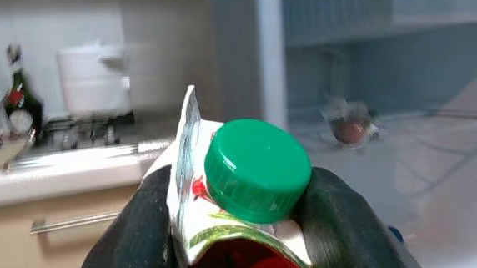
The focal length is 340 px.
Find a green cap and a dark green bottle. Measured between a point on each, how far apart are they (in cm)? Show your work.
Green cap: pixel (257, 165), depth ≈ 7.7 cm
Dark green bottle: pixel (23, 107), depth ≈ 91.3 cm
Gap in the image plane ≈ 53.7 cm
Depth gap = 91.3 - 7.7 = 83.6 cm
Straight-line distance = sqrt(gap in the image plane^2 + depth gap^2) = sqrt(53.7^2 + 83.6^2) = 99.4 cm
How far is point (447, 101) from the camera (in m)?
0.447
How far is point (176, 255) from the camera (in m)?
0.071
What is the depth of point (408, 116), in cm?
46.1
